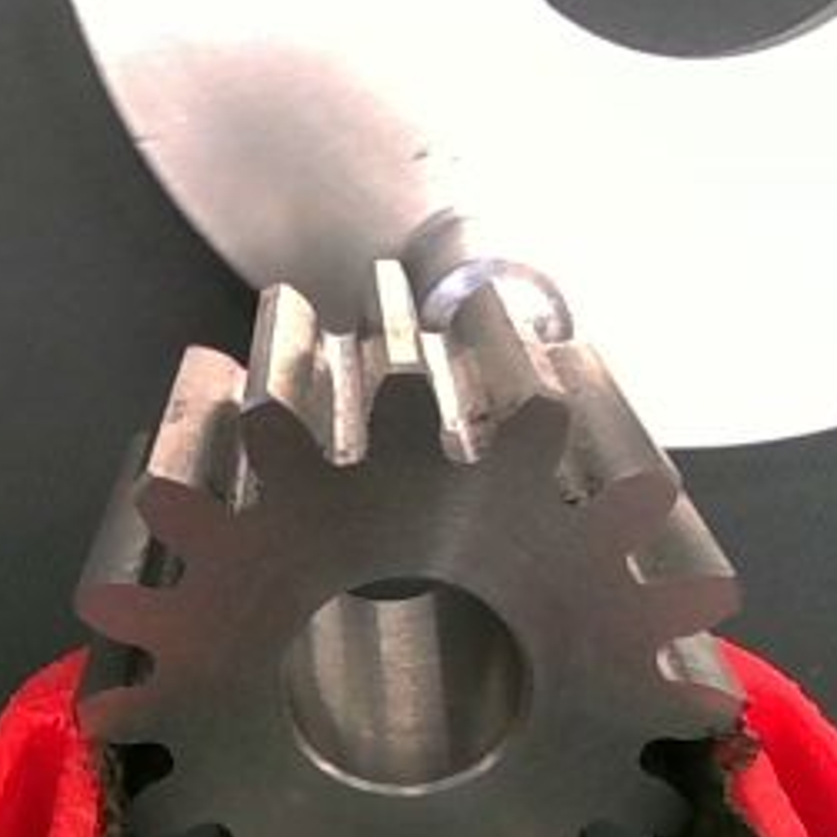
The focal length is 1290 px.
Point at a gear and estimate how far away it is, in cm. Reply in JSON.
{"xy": [381, 491], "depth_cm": 7.5}
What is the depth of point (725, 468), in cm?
15.0
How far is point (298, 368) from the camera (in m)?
0.080
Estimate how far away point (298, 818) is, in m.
0.083
